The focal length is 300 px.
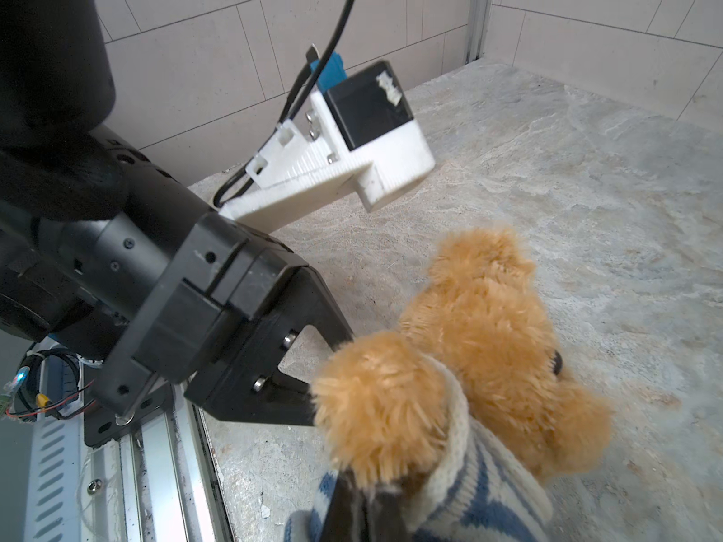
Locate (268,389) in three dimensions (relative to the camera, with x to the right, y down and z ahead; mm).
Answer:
(-40, 48, 128)

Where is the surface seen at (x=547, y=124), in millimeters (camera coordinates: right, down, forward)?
(285, -209, 491)

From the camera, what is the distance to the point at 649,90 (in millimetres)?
501

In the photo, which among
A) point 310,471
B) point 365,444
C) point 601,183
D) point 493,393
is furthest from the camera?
point 601,183

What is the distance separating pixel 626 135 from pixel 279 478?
1.932ft

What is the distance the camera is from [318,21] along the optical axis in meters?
0.540

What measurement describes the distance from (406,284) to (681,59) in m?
0.515

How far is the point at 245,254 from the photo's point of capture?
9.3cm

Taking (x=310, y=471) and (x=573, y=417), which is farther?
(x=310, y=471)

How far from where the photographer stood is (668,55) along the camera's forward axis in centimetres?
47.2

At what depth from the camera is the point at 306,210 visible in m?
0.144

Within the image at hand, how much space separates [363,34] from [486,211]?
0.421 metres

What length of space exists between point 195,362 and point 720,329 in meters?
0.398

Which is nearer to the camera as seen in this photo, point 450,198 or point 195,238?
point 195,238

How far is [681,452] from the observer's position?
0.694 ft

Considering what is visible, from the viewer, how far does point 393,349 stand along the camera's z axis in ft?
0.298

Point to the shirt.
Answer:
[469,484]

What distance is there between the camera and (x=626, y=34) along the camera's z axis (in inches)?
19.76
